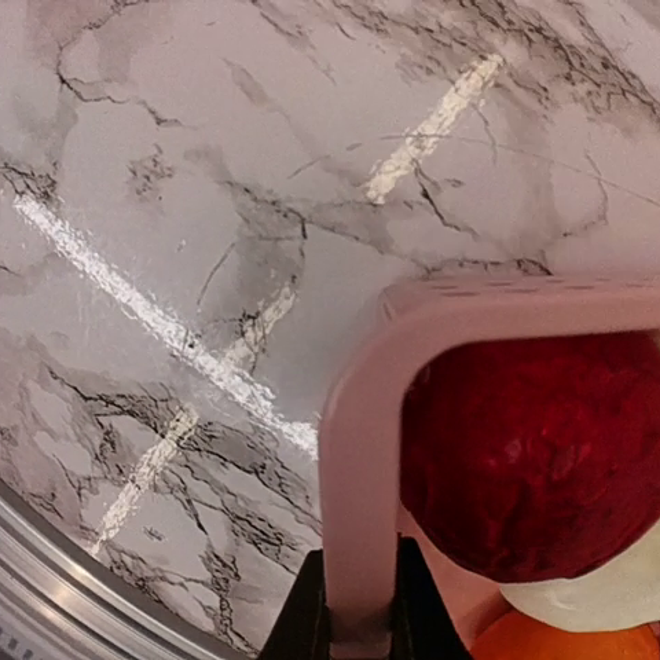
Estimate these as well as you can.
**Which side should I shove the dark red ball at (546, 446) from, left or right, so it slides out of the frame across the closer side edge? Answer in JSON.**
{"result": "left"}

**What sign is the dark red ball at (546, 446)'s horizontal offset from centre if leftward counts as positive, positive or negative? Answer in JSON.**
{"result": "negative"}

